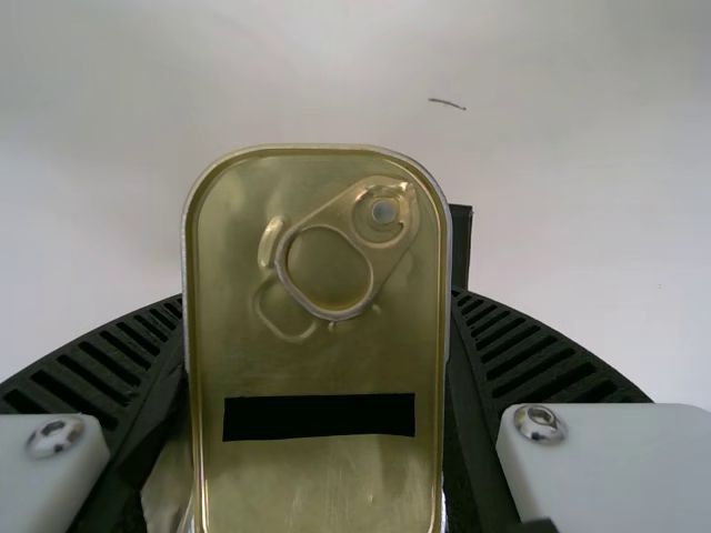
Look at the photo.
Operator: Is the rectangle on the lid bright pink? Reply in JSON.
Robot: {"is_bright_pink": false, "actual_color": "black"}
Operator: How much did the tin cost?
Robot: I can't tell the tin's price from the photo.
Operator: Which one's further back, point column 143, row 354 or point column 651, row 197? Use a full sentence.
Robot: Checking point column 143, row 354 against point column 651, row 197, the farther from the camera turns out to be point column 651, row 197.
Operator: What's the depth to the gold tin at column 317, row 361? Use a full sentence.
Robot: The estimated depth of the gold tin at column 317, row 361 from the camera is 92 mm.
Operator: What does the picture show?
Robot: A gold-coloured tin with a ring pull and a black rectangle on its lid is held between black, ribbed gripper fingers above a pale surface.
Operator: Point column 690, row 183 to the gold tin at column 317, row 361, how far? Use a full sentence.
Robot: The distance of point column 690, row 183 from the gold tin at column 317, row 361 is about 298 mm.
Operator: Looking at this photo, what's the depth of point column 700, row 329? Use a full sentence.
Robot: The image puts point column 700, row 329 at a depth of 286 mm.
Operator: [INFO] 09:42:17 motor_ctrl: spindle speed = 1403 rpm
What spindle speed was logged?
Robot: The logged spindle speed was 1403 rpm.
